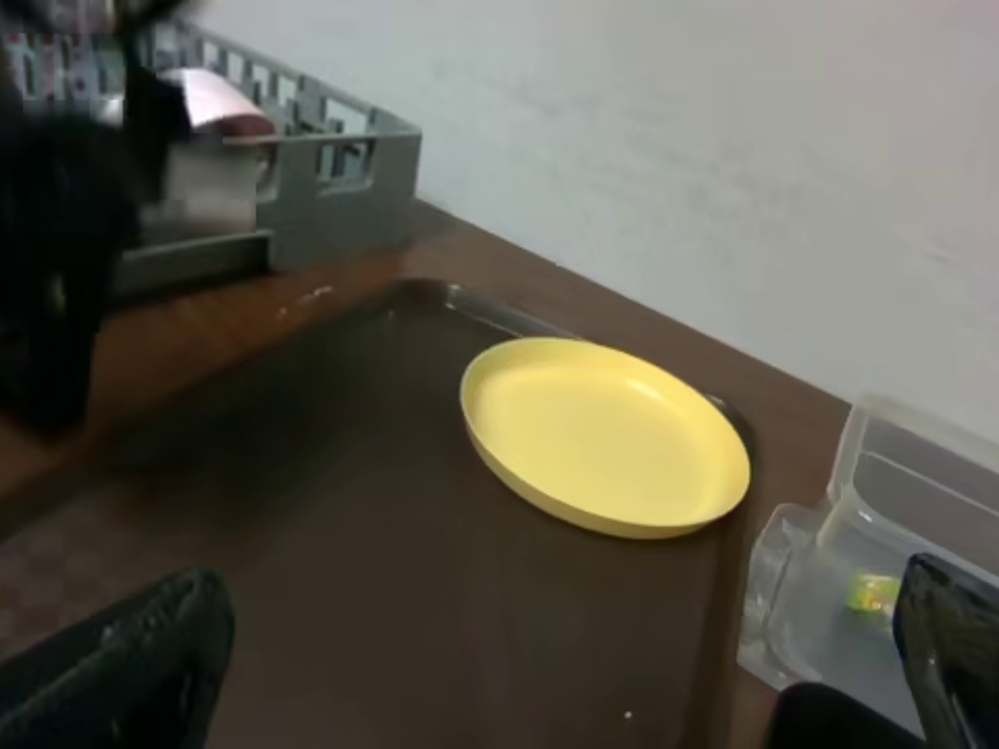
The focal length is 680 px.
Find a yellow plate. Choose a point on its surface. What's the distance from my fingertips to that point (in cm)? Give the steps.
Where the fingertips would meet: pixel (548, 619), depth ≈ 9.5 cm
Yellow plate: pixel (604, 433), depth ≈ 43.2 cm
Ahead = object depth − fingertip depth = 43.2 − 9.5 = 33.7 cm
Right of the fingertips ≈ 3.5 cm
Down from the fingertips ≈ 0.5 cm
Total distance = √(ahead² + right² + down²) = √(33.7² + 3.5² + 0.5²) = 33.9 cm
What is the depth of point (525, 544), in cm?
33.7
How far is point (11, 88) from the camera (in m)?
0.194
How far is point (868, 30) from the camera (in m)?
0.489
